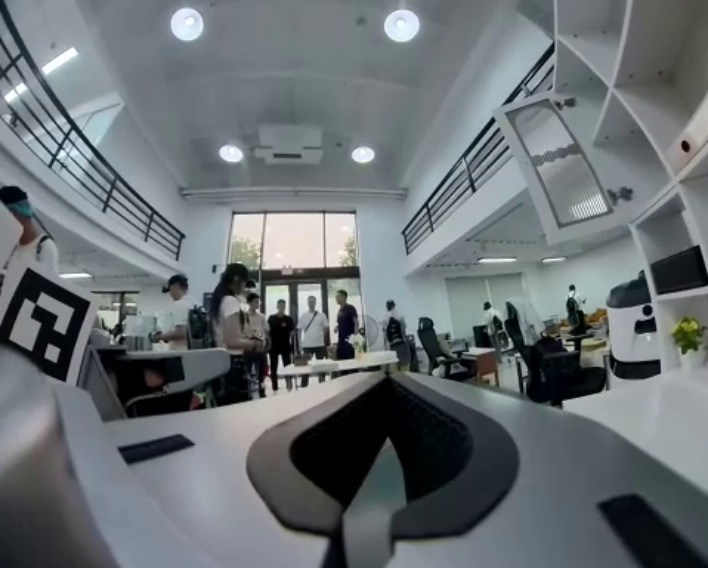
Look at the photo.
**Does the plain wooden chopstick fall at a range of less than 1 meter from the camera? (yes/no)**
I can't tell, because I don't see any plain wooden chopstick.

**Estimate the camera's range to the spot at (x=371, y=348).**
5.42 meters

**Can the camera see the cabinet door right now? (yes/no)**
yes

